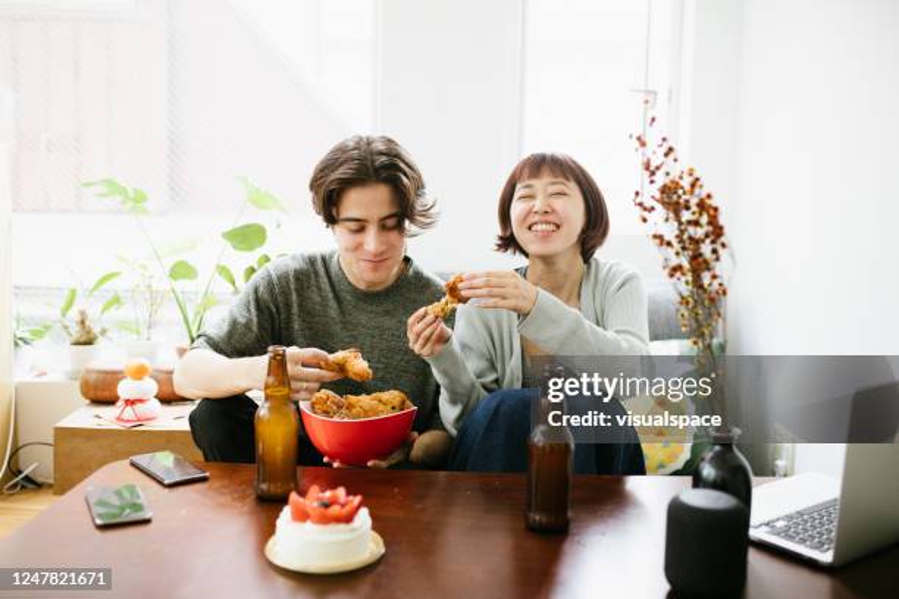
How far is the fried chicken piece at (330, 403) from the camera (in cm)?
169.9
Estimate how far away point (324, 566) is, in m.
1.150
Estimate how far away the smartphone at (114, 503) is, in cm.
137.5
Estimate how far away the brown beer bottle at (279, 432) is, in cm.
140.2
